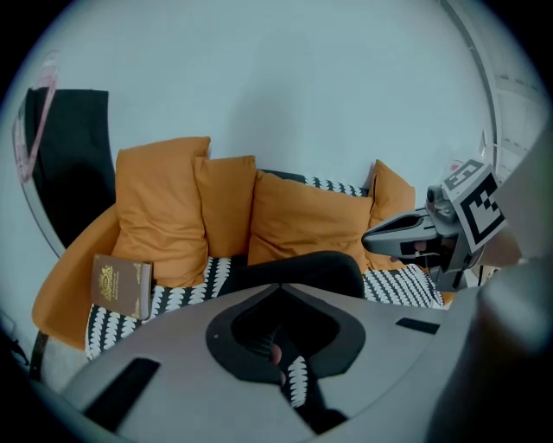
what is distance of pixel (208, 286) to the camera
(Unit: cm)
33.6cm

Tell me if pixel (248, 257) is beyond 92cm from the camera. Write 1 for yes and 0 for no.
0

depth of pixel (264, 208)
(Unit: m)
0.389m

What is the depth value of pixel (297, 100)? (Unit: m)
0.357m

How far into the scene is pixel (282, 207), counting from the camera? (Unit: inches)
15.2in

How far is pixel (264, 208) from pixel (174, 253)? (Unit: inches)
11.7in

